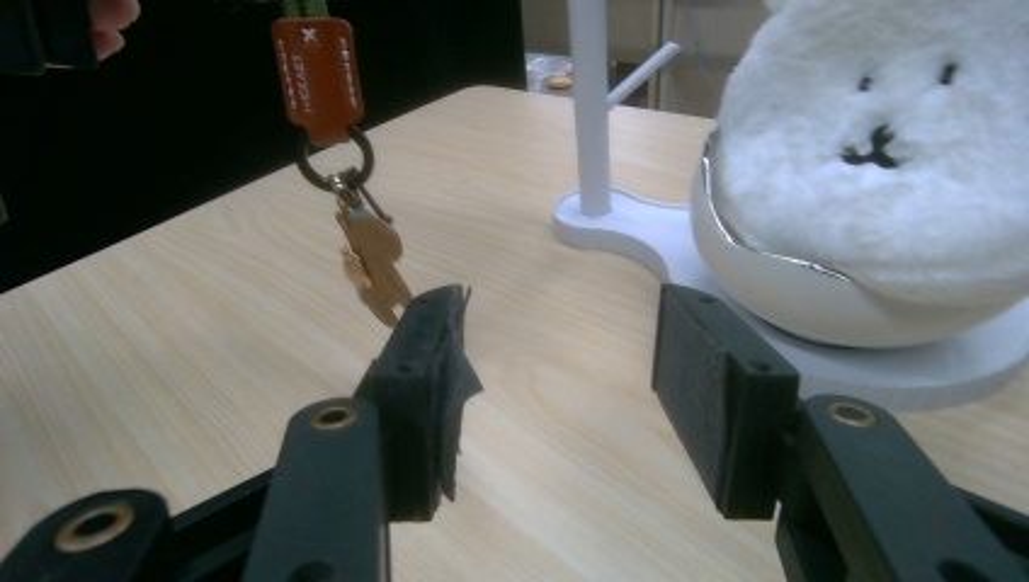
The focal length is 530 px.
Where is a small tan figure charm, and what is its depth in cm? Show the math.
Location: (372, 250)
Edge pixels: (343, 266), (400, 255)
Size in the image = √((400 - 343)² + (266 - 255)²) = 58 px
True size ≈ 2.3 cm
Distance from the camera = focal length × true size / size in the image = 530 × 2.3 / 58 = 21.0 cm
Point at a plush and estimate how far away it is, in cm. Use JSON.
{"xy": [870, 168], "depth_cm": 18.1}
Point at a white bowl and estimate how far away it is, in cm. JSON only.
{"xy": [799, 294], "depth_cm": 19.9}
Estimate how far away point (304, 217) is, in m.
0.42
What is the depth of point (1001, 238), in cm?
14.2
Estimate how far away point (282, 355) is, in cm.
29.3
